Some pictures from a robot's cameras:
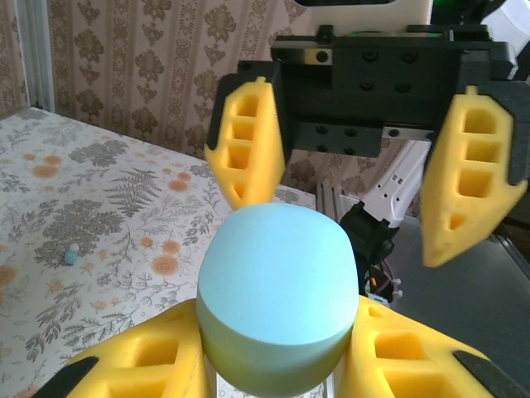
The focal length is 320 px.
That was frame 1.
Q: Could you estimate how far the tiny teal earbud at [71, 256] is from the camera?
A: Approx. 17.8 in
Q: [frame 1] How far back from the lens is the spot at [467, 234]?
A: Approx. 4.3 in
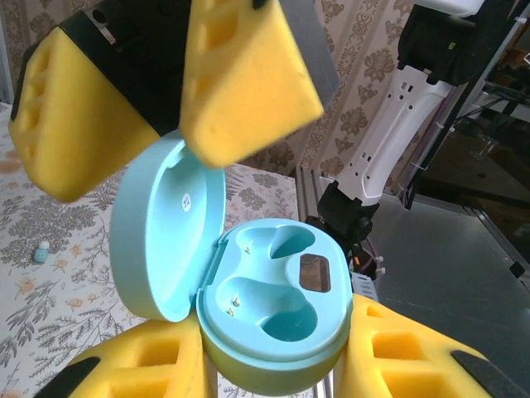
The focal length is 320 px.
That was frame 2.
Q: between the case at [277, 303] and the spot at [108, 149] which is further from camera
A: The spot at [108, 149]
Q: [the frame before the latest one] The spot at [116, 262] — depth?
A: Approx. 18.7 in
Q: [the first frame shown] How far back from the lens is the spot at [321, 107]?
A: Approx. 6.8 in
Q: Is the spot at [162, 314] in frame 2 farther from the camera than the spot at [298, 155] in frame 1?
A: No
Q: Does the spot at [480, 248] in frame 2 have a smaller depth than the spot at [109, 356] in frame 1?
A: No
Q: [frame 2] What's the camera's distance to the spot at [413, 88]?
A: Approx. 15.9 in
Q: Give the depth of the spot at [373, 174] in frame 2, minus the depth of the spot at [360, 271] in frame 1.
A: -3.9 in
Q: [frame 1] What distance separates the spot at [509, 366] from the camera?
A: Approx. 21.2 in
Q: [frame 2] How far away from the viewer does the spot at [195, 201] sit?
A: Approx. 3.8 in
